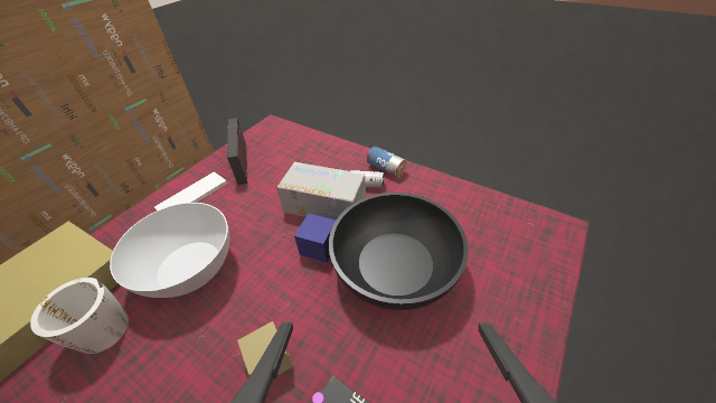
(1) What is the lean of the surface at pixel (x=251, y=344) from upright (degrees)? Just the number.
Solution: 90
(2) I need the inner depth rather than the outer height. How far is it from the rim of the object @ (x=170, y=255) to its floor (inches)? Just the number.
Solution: 1.7
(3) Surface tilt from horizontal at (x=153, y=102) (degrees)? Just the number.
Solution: 90
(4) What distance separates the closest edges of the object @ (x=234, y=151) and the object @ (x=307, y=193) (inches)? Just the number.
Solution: 2.9
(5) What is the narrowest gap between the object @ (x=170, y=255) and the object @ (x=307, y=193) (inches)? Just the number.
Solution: 2.5
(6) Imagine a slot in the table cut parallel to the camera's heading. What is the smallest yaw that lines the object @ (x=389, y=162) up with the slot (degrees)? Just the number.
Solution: 47
